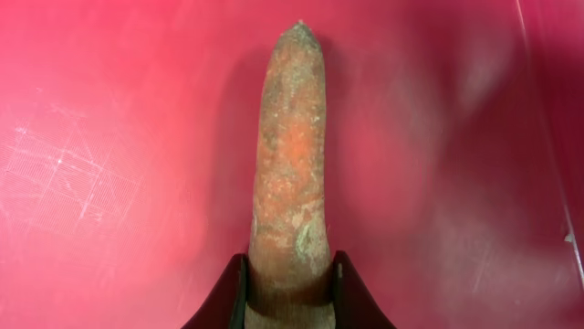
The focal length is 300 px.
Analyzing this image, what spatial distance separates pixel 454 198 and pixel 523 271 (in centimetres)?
4.2

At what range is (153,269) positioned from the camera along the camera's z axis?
0.10 m

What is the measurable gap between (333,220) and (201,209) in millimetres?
46

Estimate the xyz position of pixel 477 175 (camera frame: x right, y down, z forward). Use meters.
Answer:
(0.069, 0.004, 0.109)

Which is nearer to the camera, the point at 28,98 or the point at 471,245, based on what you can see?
the point at 28,98

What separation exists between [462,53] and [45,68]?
5.48 inches

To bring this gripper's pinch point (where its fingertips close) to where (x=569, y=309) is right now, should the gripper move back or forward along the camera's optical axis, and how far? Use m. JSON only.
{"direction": "forward", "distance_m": 0.023}

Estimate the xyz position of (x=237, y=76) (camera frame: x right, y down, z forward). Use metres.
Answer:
(-0.018, -0.029, 0.098)

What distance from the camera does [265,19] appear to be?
0.10 meters

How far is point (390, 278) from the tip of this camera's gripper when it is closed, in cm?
4.0

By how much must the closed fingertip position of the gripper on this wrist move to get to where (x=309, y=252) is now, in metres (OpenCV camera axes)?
(0.006, -0.010, -0.014)

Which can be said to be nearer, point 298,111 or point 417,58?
point 298,111

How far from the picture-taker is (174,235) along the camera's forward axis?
0.328 ft

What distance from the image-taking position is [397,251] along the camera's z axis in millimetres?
109

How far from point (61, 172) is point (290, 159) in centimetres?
7.4

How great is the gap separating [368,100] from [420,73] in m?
0.02

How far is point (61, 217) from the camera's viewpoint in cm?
9.5

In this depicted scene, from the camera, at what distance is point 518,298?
0.12 metres

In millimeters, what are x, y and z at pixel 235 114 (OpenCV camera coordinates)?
(-19, -17, 99)

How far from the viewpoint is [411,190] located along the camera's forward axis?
0.11 m

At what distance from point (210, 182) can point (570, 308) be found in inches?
5.88

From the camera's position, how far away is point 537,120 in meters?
0.11

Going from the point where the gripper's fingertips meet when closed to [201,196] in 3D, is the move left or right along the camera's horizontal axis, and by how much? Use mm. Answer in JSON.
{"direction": "left", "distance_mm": 30}

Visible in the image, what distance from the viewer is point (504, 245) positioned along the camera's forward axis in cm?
11.3
